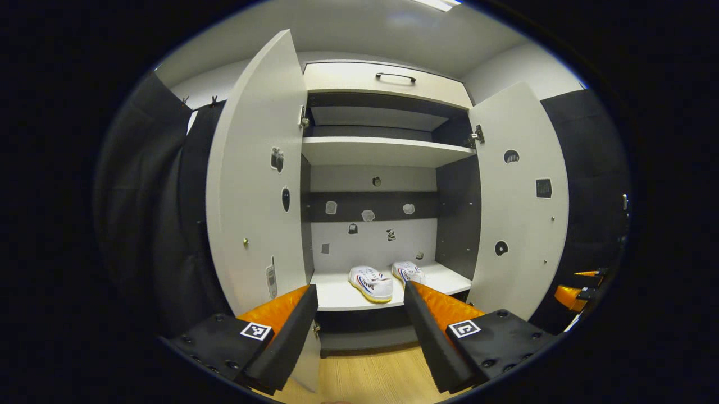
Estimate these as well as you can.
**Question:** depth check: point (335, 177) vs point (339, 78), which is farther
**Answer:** point (335, 177)

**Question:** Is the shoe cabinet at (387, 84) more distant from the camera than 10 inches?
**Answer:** Yep.

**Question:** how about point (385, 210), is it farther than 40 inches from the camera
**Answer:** Nope.

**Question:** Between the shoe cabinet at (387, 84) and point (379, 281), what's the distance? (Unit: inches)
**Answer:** 22.7

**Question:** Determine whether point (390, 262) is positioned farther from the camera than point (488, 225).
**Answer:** Yep.

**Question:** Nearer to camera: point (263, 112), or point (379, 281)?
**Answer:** point (263, 112)

